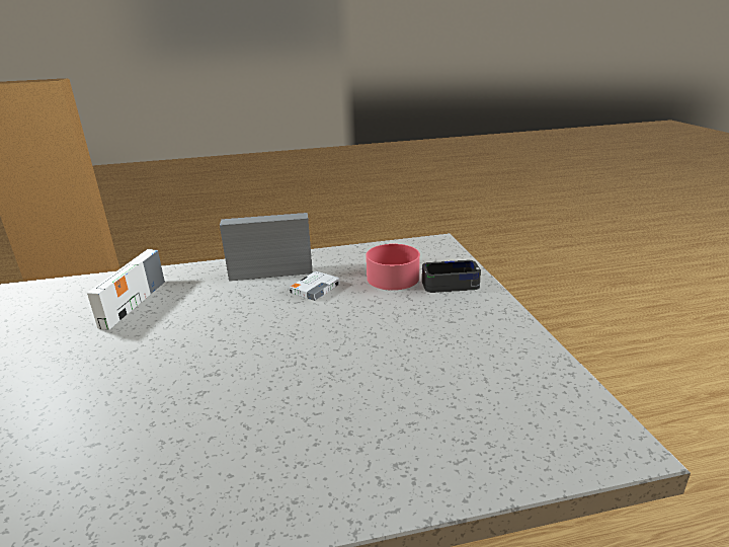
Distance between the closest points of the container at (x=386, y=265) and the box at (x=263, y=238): 90 millimetres
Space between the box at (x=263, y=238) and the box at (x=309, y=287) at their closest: 15 millimetres
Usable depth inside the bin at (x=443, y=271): 23 millimetres
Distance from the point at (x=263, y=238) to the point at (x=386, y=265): 197 millimetres
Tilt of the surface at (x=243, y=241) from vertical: 0 degrees
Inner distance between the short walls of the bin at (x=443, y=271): 73 millimetres
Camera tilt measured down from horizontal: 26 degrees
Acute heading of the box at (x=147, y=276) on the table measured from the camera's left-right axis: 79 degrees
